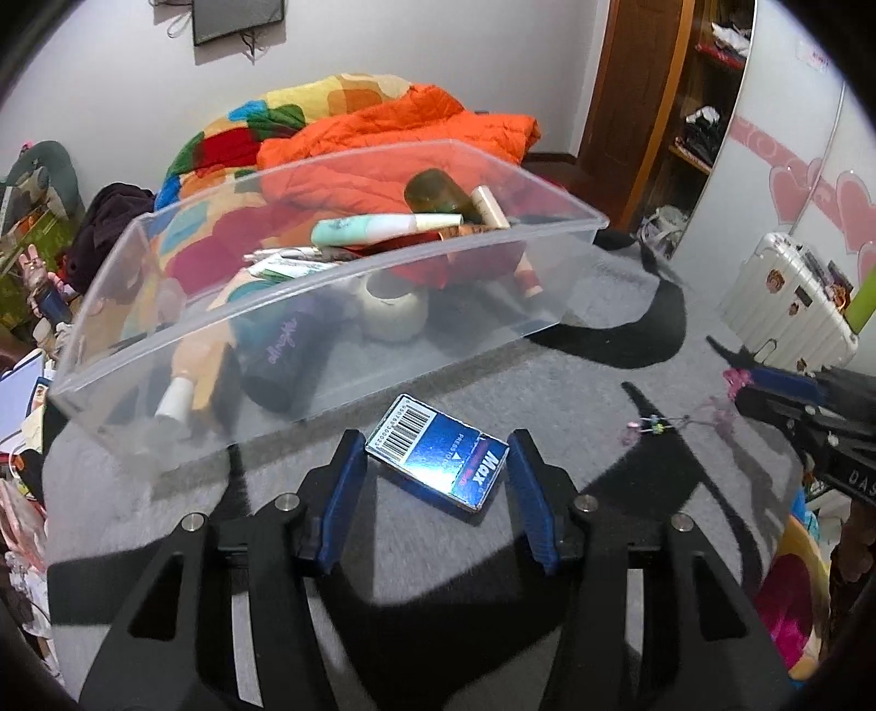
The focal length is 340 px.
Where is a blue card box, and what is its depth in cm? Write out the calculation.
Location: (438, 454)
Endpoints: (377, 424), (495, 482)
Apparent span = sqrt((495 - 377)^2 + (482 - 424)^2) = 131 px
True span ≈ 4.7 cm
Distance = focal length * true span / apparent span = 340 * 4.7 / 131 = 12.2 cm
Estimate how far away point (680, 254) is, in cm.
109.5
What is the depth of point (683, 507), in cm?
11.6
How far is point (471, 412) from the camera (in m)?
0.153
